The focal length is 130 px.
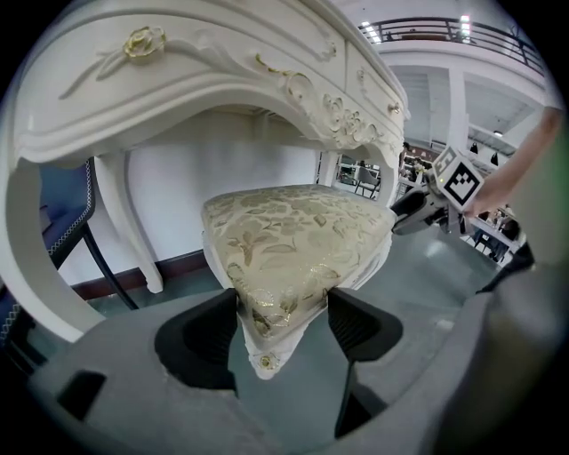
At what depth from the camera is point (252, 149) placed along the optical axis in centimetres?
49.5

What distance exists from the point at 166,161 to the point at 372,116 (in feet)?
1.901

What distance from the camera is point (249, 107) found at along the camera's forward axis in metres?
0.319

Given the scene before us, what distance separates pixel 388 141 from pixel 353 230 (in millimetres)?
338

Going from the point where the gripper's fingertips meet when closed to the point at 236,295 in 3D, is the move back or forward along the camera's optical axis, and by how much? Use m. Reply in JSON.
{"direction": "back", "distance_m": 0.030}

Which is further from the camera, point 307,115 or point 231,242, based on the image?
point 307,115

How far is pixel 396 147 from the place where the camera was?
0.999ft

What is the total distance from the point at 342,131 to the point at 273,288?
0.734 ft

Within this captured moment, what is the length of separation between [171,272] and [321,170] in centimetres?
90.8

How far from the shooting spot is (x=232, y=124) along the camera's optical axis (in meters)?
0.394

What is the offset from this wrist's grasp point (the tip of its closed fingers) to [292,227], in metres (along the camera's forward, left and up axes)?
(0.007, 0.000, 0.052)

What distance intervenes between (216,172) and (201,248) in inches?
12.91

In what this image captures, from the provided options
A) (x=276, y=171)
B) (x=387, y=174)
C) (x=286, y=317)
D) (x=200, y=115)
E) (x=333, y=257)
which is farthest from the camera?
(x=276, y=171)

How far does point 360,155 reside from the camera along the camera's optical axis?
36.0 centimetres

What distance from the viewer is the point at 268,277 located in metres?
0.083

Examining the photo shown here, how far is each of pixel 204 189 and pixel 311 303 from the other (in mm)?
521

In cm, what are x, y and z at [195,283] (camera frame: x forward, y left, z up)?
(46.8, 36.5, -24.2)

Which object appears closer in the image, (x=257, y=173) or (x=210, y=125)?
(x=210, y=125)

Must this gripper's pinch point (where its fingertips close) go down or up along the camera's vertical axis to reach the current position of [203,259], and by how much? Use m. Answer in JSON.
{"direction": "down", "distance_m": 0.101}

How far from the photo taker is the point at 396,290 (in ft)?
1.719

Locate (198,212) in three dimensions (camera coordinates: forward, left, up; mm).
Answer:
(470, 331, 48)

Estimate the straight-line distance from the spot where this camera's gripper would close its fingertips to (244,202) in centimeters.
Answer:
10.0

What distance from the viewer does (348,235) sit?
116 mm

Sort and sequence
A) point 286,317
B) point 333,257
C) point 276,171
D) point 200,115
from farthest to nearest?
point 276,171 > point 200,115 > point 333,257 > point 286,317

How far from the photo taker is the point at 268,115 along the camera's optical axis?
13.35 inches

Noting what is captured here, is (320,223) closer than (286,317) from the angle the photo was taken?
No

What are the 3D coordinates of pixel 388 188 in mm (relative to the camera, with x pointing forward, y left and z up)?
(461, -432, 150)
